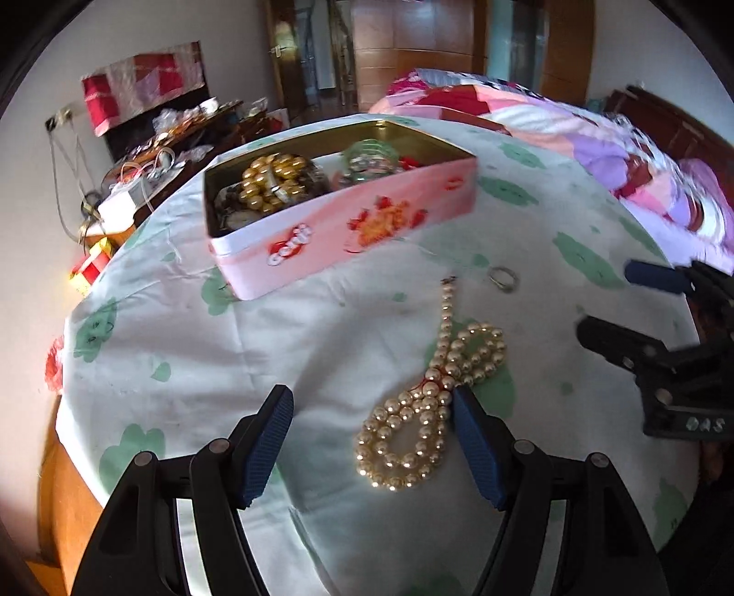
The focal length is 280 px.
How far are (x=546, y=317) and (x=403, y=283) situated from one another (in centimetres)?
9.0

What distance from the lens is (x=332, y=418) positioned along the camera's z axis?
11.7cm

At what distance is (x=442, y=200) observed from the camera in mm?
188

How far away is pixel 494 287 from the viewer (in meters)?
0.160

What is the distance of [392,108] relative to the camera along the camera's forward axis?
602 millimetres

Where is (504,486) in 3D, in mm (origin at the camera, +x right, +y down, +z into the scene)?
(37, 46, 60)

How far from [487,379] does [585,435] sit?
61 millimetres

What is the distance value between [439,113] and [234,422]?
701mm

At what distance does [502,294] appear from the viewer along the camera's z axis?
15.7 cm

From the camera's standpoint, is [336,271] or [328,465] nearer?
[328,465]

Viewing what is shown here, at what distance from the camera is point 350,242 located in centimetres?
17.4

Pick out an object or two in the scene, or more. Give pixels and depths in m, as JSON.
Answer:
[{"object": "tablecloth", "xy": [321, 349], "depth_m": 0.140}]

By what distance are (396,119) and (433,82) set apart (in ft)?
3.438

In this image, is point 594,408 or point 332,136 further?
point 332,136

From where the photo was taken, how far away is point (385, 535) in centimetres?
8.1

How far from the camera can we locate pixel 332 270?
17.5cm

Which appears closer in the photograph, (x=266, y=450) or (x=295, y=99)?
(x=266, y=450)

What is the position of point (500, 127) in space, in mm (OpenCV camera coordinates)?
(309, -445, 505)
